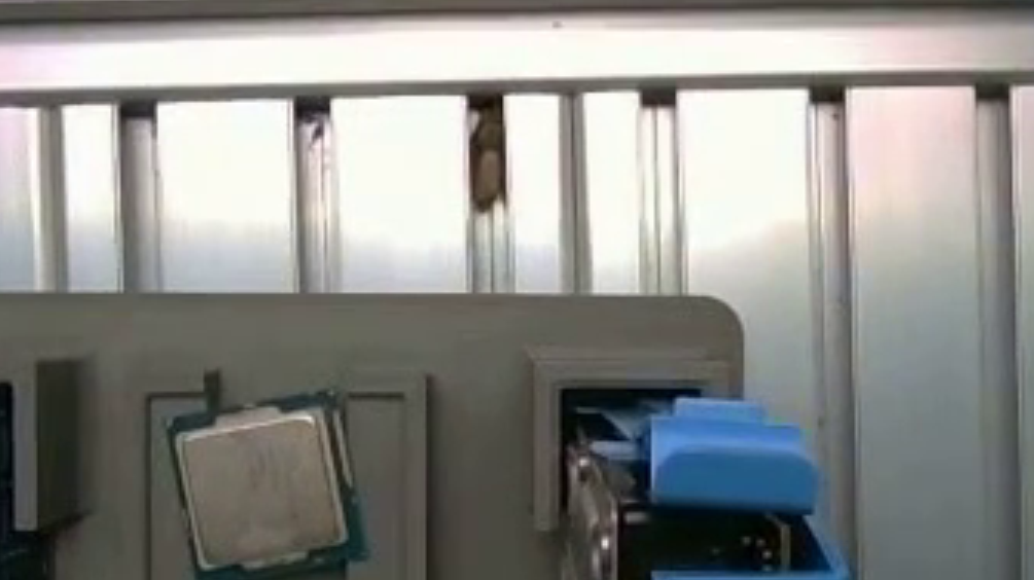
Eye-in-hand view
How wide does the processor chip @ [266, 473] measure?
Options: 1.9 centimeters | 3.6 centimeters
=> 3.6 centimeters
